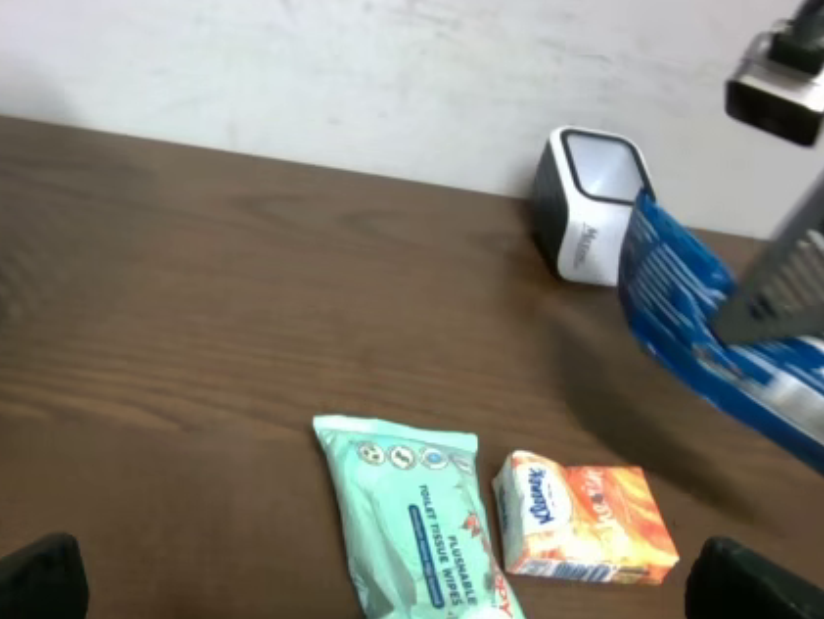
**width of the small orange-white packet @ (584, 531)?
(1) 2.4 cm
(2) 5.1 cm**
2

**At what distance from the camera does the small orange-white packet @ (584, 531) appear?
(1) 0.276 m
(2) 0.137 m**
1

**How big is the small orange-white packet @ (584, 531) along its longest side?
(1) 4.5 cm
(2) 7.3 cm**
2

